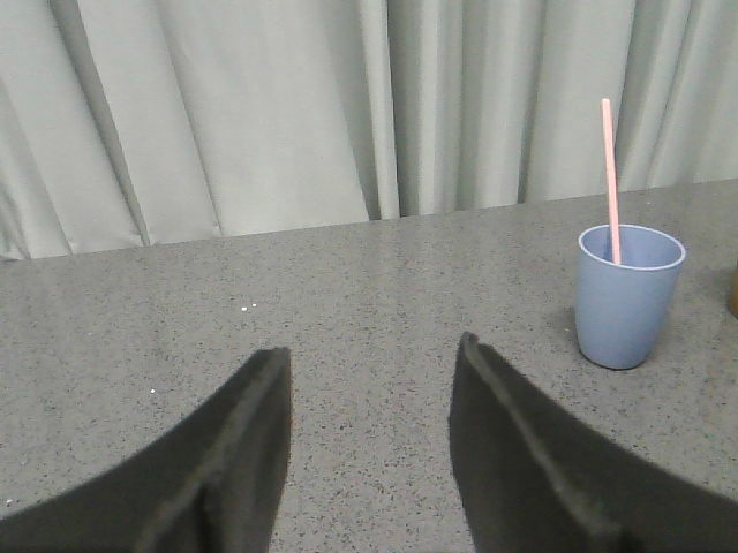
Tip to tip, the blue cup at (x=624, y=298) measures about 12.0 centimetres.
